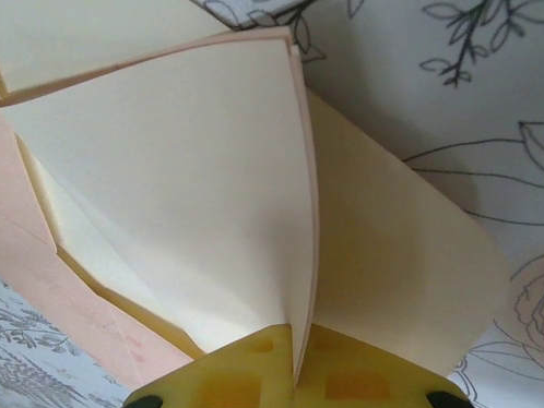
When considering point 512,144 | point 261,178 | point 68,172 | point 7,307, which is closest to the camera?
point 512,144

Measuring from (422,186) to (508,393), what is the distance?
0.186 ft

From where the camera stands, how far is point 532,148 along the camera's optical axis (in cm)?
5.0

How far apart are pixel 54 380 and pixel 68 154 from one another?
8.81 inches

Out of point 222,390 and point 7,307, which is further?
point 7,307

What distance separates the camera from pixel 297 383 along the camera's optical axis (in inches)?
2.66

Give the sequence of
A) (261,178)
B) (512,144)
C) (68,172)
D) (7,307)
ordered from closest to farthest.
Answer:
(512,144) → (261,178) → (68,172) → (7,307)

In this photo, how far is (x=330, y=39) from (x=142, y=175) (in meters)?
0.049

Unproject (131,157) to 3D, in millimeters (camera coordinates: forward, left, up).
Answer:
(82, 27, 9)

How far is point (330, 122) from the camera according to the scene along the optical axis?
5.9cm

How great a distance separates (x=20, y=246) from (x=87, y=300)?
1.06 inches

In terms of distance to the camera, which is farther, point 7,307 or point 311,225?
point 7,307

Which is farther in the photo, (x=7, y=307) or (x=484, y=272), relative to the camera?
(x=7, y=307)

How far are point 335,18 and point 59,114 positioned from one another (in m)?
0.059

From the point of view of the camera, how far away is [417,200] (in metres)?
0.063

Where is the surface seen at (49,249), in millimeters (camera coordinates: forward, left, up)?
(128, 65, -13)

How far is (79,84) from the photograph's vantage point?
74 mm

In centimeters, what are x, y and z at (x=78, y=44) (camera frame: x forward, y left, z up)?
(6.8, 3.1, 2.6)

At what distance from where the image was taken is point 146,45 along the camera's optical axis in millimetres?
63

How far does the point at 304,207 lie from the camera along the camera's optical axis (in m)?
0.073

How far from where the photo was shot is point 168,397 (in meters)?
0.065

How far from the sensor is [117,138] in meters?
0.080

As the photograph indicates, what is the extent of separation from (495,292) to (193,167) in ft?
0.181
